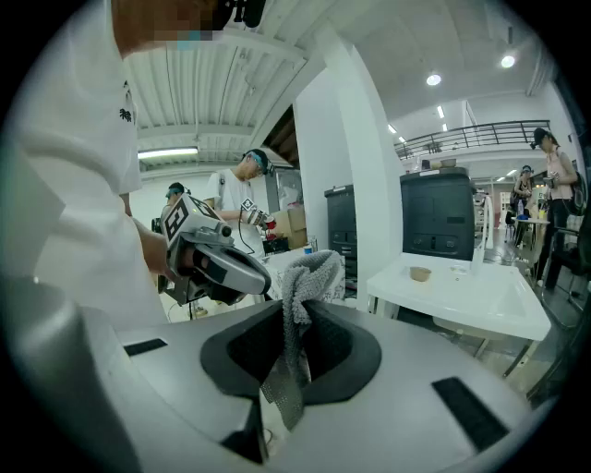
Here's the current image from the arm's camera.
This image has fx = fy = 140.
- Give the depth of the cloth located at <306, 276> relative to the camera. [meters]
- 0.10 metres
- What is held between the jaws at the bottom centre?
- It is a grey textured cloth.
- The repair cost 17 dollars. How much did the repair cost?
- 17 dollars
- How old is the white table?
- The photo can't show how old the table is.
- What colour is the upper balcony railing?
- Black
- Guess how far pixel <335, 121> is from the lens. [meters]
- 1.37 metres
